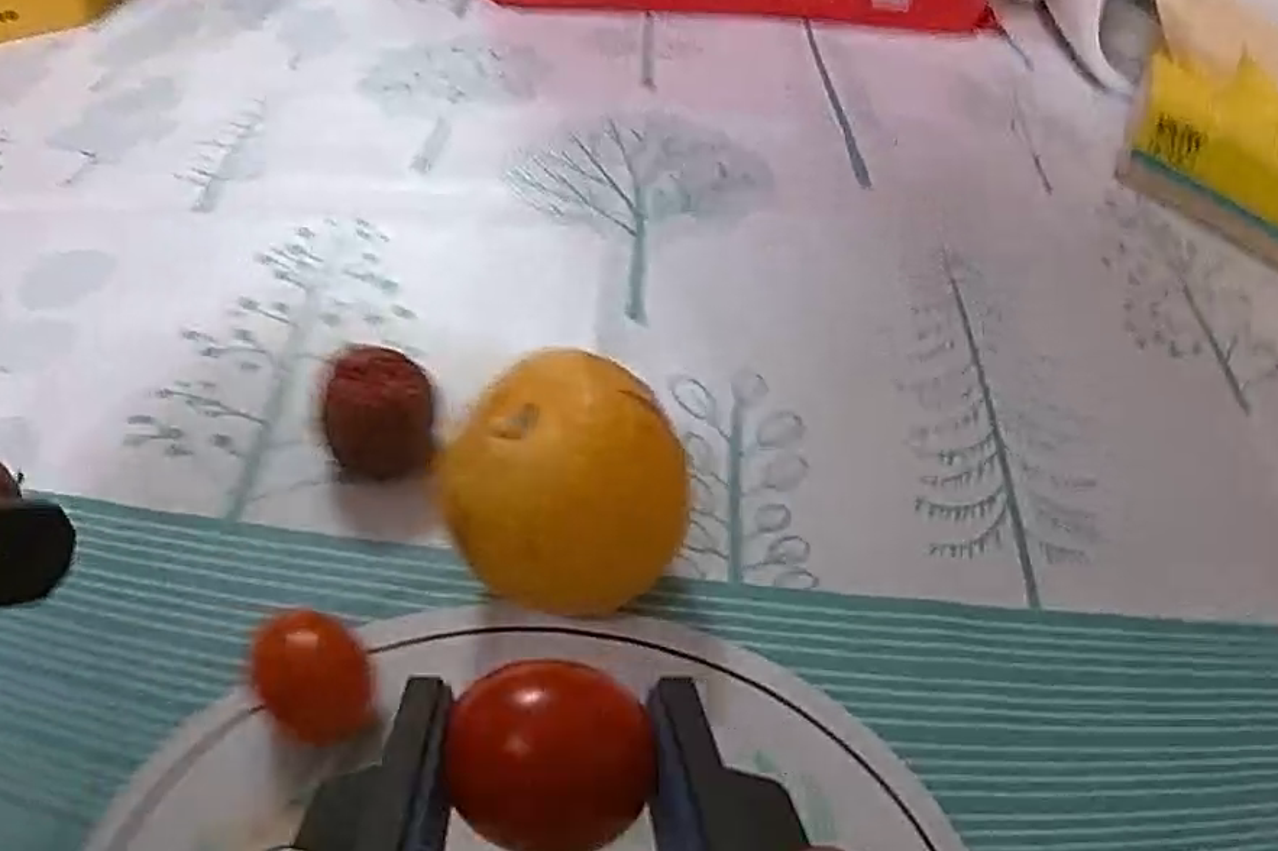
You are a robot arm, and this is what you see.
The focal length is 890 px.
Where, right or left, would the cherry tomato at <307, 667> be in a left-right mirrored copy of the picture?
Right
From the camera's view, to catch the yellow fruit at <563, 485> before it topples sideways into the cherry tomato at <307, 667>, put the support on its left or right side?
Left
Lowering the maximum range of a depth filter until one of the cherry tomato at <307, 667> or the red tomato at <547, 746> is dropped, which goes first?
The cherry tomato
If claim one is that the yellow fruit at <563, 485> is narrower than the cherry tomato at <307, 667> and claim two is that the yellow fruit at <563, 485> is wider than the cherry tomato at <307, 667>, which is accurate, claim one or claim two?
Claim two
If the left arm grips the yellow fruit at <563, 485> across its width and the right arm grips the cherry tomato at <307, 667> the same way, which arm's gripper is open wider, left arm or right arm?
Left arm
